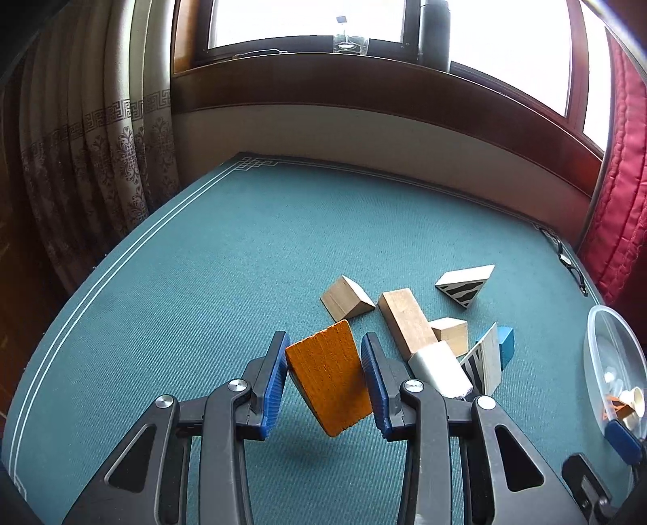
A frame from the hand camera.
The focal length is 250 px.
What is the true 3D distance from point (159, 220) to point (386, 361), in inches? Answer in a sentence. The real-world distance between point (159, 220) and point (386, 361) is approximately 13.1 inches.
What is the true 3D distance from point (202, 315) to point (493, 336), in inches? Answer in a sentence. The real-world distance between point (202, 315) and point (493, 336) is approximately 9.0 inches.
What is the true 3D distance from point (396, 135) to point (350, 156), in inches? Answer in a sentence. The real-world distance between point (396, 135) and point (350, 156) is approximately 4.1 inches.
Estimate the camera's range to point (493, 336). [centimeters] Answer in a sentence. Point (493, 336) lies at roughly 14.6 centimeters from the camera.
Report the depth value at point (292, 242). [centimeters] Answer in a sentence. In this image, the depth of point (292, 242) is roughly 26.7 centimeters.
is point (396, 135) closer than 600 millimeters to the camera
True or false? true
